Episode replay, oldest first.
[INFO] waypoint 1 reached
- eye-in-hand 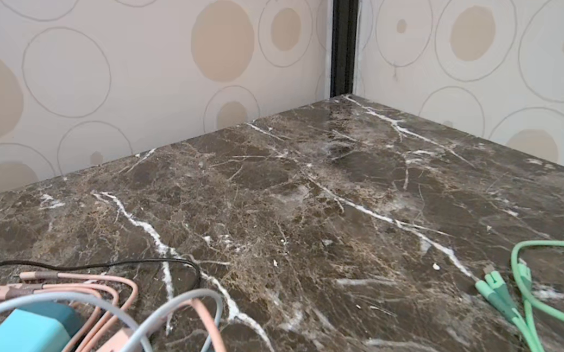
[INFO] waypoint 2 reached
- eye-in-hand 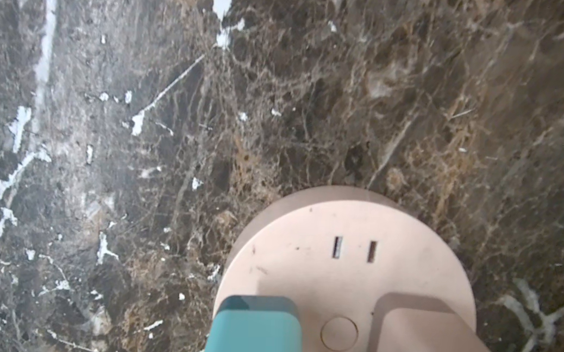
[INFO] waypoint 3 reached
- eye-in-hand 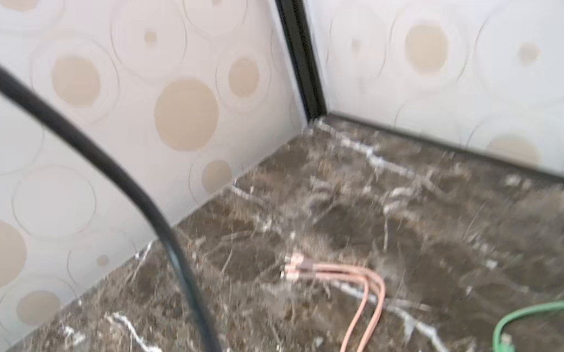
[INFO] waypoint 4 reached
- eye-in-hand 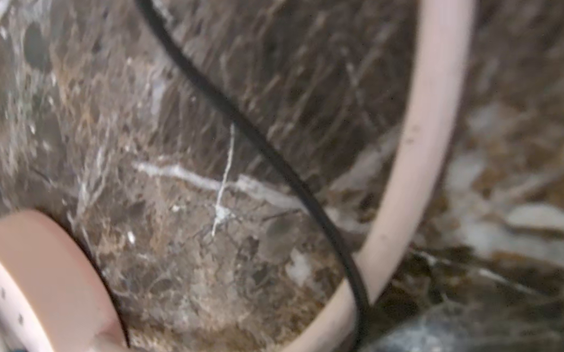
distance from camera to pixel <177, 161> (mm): 105
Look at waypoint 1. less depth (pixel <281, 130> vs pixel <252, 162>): pixel <252, 162>
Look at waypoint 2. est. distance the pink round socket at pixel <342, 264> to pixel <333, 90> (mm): 66
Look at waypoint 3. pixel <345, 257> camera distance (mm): 385
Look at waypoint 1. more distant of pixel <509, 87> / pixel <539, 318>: pixel <509, 87>
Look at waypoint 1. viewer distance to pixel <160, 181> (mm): 414
